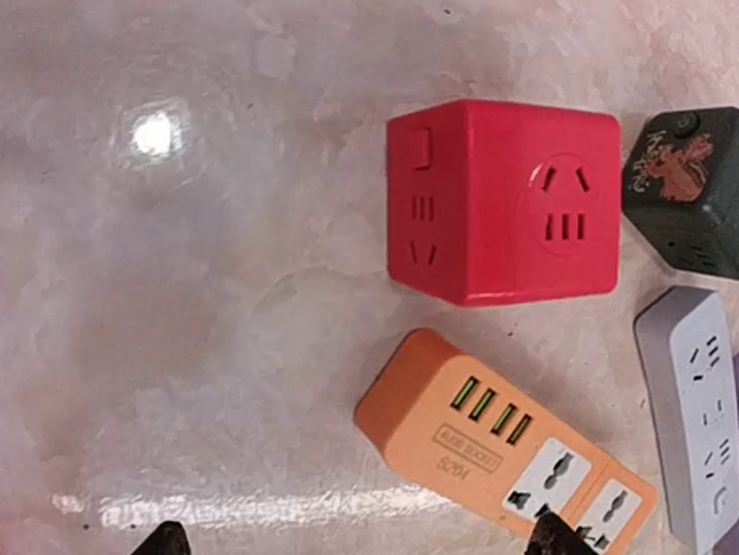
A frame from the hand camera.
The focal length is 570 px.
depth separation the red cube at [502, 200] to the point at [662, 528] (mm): 147
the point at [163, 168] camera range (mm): 178
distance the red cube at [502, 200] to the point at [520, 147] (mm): 16
